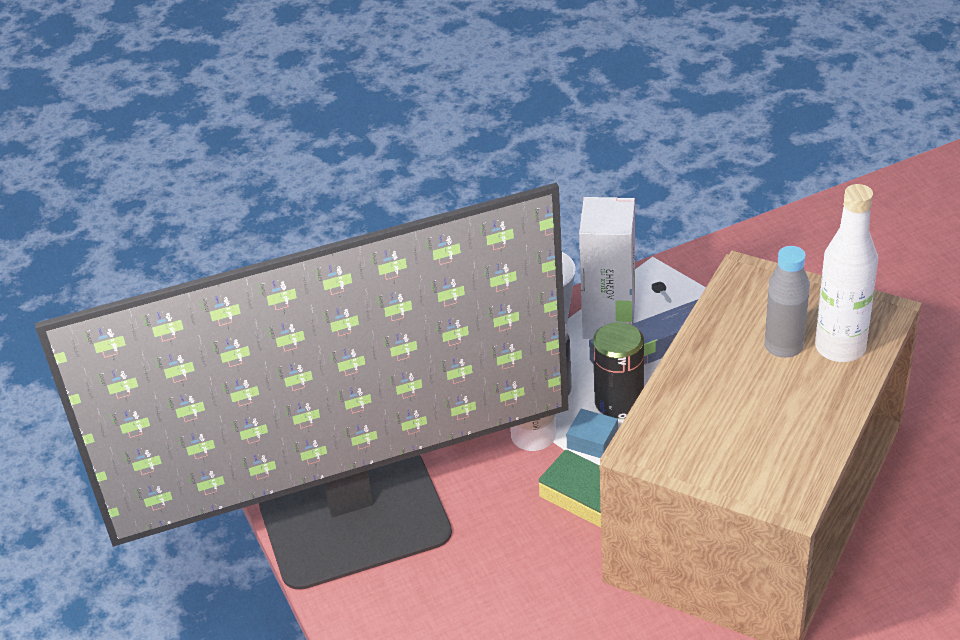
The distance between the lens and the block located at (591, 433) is 2.08 metres.
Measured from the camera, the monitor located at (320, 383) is 1.86 metres away.
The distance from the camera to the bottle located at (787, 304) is 1.84 metres.
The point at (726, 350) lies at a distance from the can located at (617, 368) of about 0.19 metres.
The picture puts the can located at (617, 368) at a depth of 2.06 metres.
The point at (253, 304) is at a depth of 1.75 metres.
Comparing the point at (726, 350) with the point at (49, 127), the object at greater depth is the point at (49, 127).
